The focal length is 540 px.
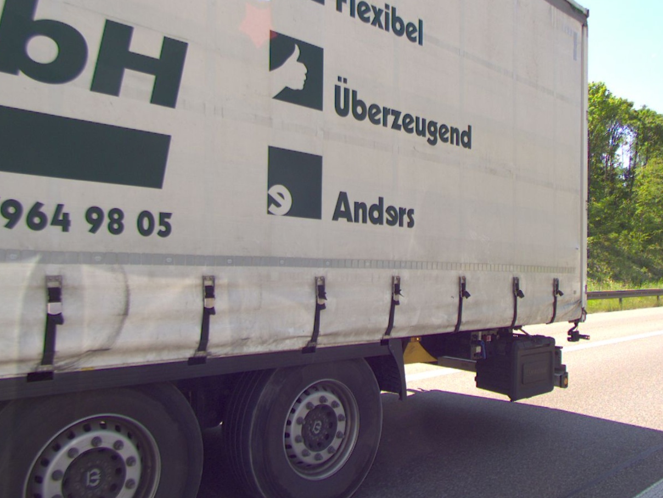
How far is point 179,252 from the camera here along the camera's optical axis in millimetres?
2920

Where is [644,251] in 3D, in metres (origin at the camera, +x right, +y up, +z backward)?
(37.32, -0.32, -63.88)

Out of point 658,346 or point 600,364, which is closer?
point 600,364

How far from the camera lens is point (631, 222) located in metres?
76.7

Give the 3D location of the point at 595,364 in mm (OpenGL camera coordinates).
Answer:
(4199, -1763, -8479)

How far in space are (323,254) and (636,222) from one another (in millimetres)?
85235

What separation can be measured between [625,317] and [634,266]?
50.8 m

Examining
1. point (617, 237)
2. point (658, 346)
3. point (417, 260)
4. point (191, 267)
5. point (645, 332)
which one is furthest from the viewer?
point (617, 237)

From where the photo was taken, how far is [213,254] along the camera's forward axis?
2.68 meters

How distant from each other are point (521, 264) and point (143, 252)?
314cm

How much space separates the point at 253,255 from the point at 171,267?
1.41 ft

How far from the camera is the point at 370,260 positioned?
10.8ft

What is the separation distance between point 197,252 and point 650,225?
88309mm

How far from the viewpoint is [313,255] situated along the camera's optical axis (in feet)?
10.0

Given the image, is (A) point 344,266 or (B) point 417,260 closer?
(A) point 344,266

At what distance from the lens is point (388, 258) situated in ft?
11.1

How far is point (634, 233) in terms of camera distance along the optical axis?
7041cm

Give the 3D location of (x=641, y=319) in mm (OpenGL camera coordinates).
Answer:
(9349, -2037, -16085)

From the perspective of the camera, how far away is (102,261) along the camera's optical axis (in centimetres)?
244

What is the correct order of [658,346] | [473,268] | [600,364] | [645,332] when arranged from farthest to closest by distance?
[645,332]
[658,346]
[600,364]
[473,268]

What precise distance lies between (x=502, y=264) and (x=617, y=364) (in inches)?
215

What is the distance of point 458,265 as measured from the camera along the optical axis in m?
3.93

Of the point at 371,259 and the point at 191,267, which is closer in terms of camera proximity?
the point at 191,267
